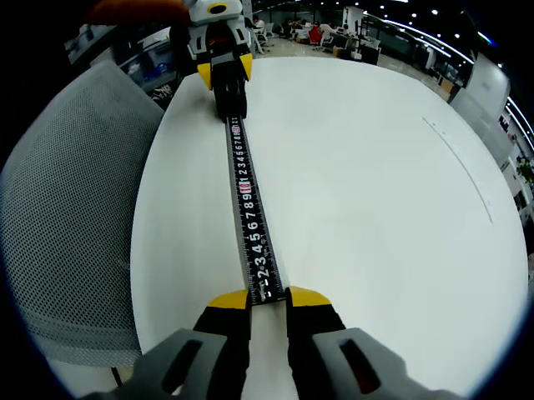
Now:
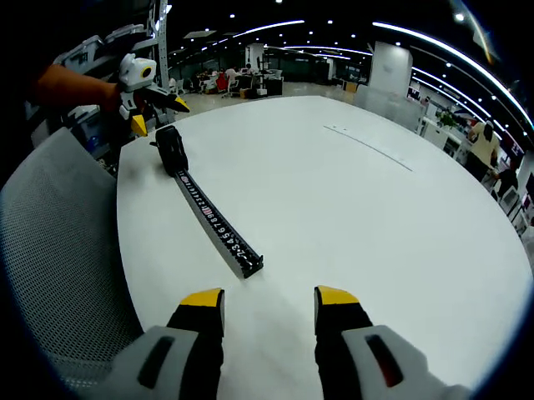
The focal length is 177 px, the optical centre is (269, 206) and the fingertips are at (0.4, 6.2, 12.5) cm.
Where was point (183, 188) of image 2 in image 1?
[228, 141]
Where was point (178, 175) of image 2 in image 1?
[230, 122]
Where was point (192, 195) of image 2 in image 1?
[235, 156]
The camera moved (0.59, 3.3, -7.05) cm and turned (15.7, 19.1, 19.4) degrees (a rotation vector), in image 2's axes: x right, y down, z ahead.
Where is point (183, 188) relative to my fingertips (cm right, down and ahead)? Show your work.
Same point in image 1: (228, 141)
Lens distortion: too large to triangulate
Estimated depth ≈ 26.1 cm
Right of the camera ≈ -14.1 cm
Down from the camera ≈ -2.8 cm
Offset = (right, down, depth) - fingertips = (-14.1, -2.8, 26.1) - (0.4, 6.2, 12.5) = (-14.5, -9.0, 13.6) cm
Between the fingers? no
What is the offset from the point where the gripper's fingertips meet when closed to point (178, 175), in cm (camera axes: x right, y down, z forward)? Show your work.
Same point in image 1: (230, 122)
Lens distortion: too large to triangulate
Estimated depth ≈ 28.2 cm
Right of the camera ≈ -16.2 cm
Down from the camera ≈ -5.5 cm
Offset = (right, down, depth) - fingertips = (-16.2, -5.5, 28.2) - (0.4, 6.2, 12.5) = (-16.6, -11.7, 15.7) cm
Between the fingers? no
